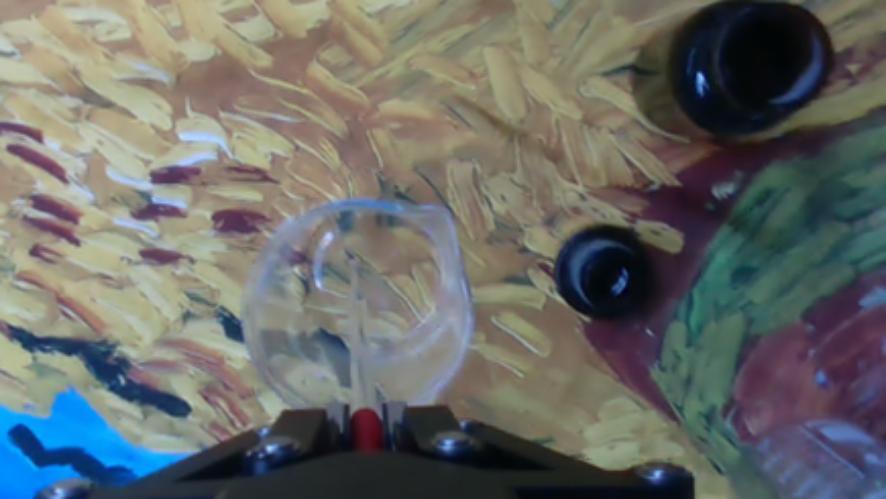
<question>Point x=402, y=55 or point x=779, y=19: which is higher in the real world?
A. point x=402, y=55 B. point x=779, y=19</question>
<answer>B. point x=779, y=19</answer>
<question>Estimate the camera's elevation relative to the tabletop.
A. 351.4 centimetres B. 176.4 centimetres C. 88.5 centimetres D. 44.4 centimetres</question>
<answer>D. 44.4 centimetres</answer>
